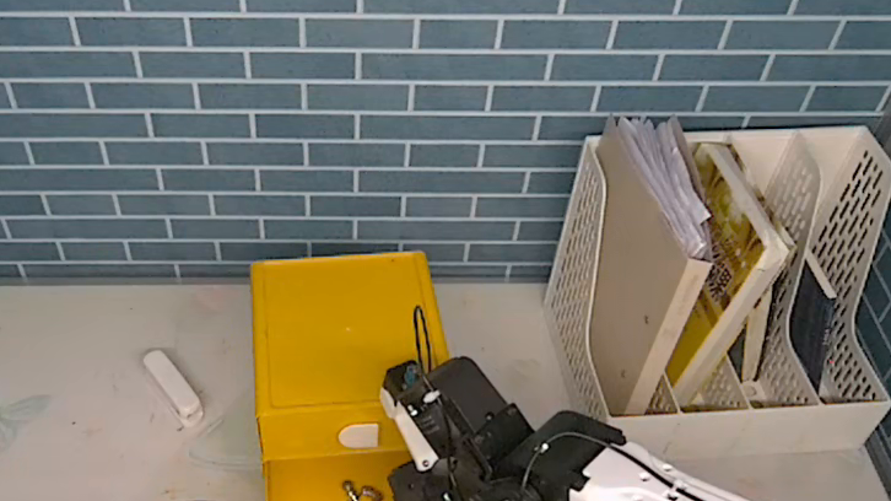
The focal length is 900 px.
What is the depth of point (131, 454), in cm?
105.8
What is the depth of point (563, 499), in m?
0.59
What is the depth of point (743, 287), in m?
0.93
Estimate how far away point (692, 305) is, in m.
0.86
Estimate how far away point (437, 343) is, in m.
0.88
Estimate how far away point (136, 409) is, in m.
1.10
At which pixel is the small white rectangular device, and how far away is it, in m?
(179, 391), 1.084 m
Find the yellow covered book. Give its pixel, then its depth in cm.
(746, 256), 91.7 cm
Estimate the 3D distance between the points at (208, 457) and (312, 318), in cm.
26.3
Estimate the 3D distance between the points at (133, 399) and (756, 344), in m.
0.75
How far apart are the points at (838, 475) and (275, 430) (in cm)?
68.0
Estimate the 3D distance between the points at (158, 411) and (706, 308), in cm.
64.1
